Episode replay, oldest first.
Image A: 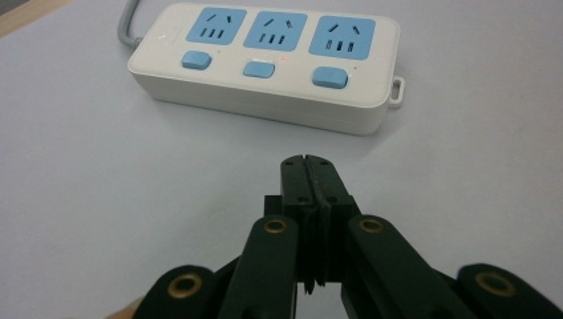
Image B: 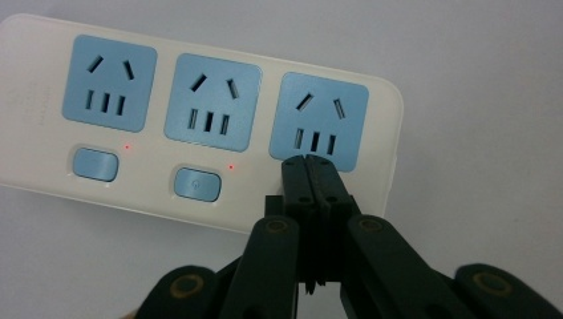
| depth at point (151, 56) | 114mm |
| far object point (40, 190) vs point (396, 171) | point (396, 171) |
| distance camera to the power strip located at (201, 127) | 113mm |
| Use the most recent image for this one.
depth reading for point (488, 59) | 141mm |
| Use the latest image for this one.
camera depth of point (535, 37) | 141mm |
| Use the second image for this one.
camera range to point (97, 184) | 115mm |
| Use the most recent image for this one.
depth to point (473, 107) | 141mm |
